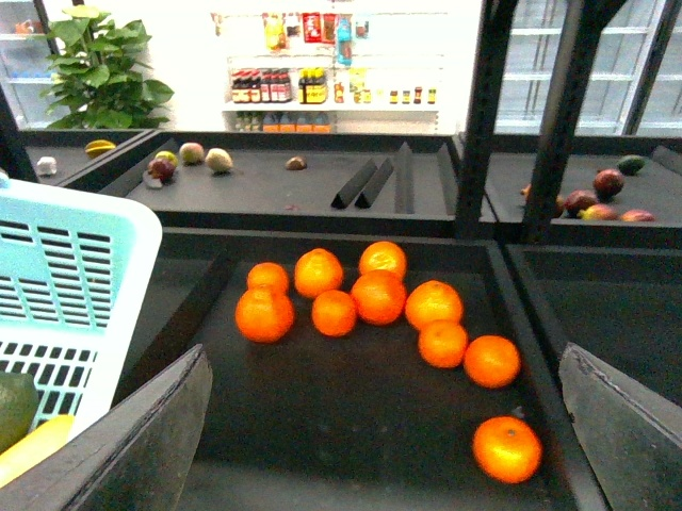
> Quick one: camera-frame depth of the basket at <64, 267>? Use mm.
397 mm.
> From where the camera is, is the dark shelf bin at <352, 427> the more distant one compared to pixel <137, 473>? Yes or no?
Yes.
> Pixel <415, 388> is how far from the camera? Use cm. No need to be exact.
65 cm.
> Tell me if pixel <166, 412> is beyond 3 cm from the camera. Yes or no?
Yes.
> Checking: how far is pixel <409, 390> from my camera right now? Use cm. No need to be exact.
65 cm.
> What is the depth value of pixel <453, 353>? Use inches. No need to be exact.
26 in.
